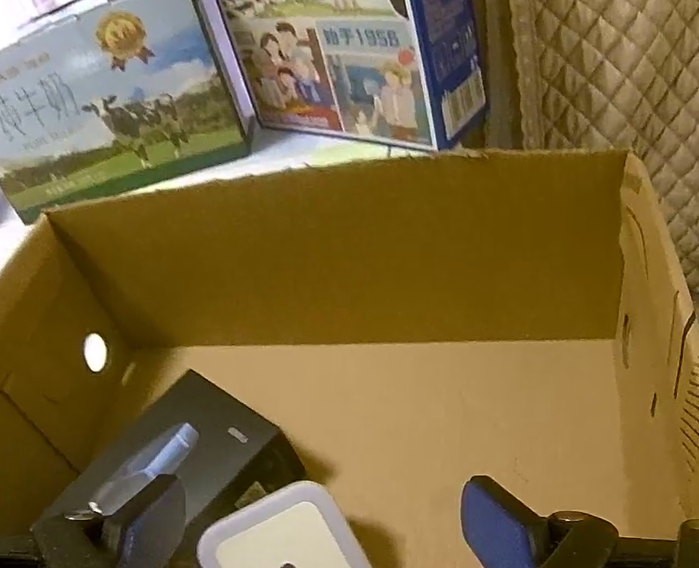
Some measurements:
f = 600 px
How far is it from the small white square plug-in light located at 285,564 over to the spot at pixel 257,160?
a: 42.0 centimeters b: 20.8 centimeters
a
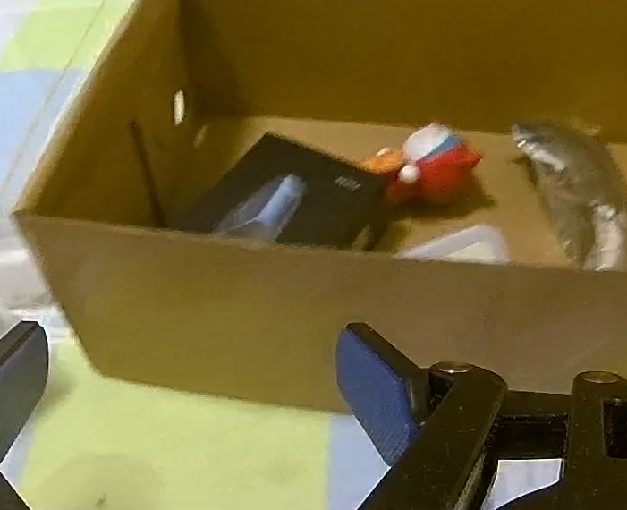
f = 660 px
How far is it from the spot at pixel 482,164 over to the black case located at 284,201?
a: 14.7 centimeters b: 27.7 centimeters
a
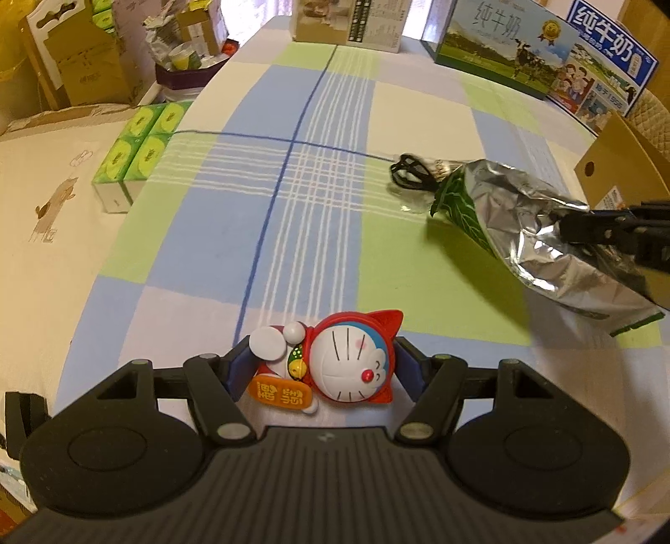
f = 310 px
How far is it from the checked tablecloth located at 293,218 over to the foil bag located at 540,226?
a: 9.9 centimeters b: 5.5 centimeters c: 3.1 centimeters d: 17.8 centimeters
d
